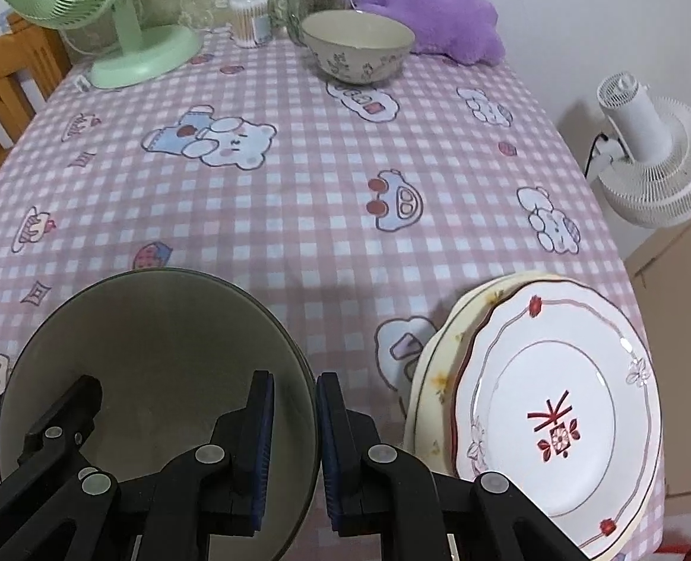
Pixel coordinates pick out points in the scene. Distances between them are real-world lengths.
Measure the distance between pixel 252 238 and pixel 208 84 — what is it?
240 millimetres

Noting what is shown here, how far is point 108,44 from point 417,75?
0.513 m

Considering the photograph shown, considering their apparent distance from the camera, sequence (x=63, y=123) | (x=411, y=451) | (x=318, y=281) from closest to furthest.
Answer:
(x=411, y=451), (x=318, y=281), (x=63, y=123)

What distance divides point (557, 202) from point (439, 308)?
7.79 inches

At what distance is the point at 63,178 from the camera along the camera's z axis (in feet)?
0.916

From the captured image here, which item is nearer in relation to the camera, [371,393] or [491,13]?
[371,393]

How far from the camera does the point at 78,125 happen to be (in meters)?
0.322

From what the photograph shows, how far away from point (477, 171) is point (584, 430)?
0.804ft

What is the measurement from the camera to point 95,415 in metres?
0.130

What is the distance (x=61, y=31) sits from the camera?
1.245 ft

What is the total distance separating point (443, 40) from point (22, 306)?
1.898 feet

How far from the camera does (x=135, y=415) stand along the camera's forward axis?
0.466ft

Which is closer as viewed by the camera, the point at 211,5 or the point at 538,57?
the point at 211,5

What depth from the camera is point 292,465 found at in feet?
0.337

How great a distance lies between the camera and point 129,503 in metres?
0.059

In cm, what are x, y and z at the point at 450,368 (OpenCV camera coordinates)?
(5.7, 4.6, 18.6)

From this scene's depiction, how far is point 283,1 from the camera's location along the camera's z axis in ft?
1.215

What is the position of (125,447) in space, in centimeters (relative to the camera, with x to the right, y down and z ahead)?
(-10.2, 8.0, 13.8)

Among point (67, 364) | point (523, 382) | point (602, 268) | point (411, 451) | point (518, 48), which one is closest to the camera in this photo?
point (67, 364)

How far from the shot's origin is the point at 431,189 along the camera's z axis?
0.307 meters

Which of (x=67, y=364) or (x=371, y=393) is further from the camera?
(x=371, y=393)

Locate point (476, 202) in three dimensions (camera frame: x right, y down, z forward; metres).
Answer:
(0.118, -0.069, 0.307)

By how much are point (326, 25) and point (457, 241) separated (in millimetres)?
294
